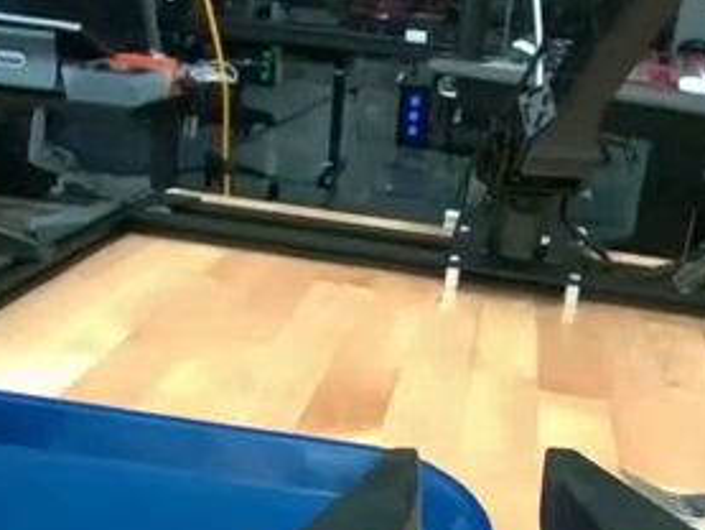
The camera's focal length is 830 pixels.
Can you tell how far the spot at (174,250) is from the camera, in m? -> 0.772 metres from the camera.
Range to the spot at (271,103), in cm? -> 359.6 centimetres, roughly.
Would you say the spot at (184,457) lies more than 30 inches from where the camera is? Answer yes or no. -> no
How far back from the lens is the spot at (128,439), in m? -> That's 0.428 metres.
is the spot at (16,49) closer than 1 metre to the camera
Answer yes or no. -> no
